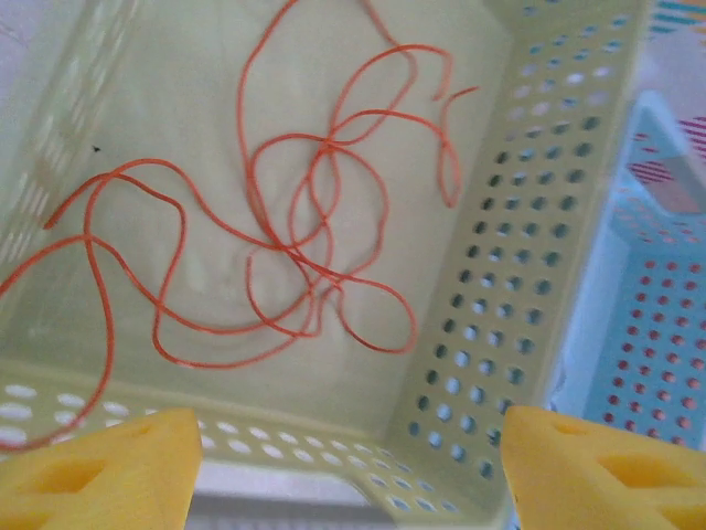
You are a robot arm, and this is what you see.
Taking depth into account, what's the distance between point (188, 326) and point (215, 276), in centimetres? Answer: 2.4 centimetres
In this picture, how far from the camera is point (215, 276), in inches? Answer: 7.5 inches
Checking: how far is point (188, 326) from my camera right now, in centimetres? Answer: 18.6 centimetres
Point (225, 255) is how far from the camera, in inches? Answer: 7.5 inches
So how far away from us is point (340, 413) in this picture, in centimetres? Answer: 23.0 centimetres
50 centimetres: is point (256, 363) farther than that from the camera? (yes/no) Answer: no
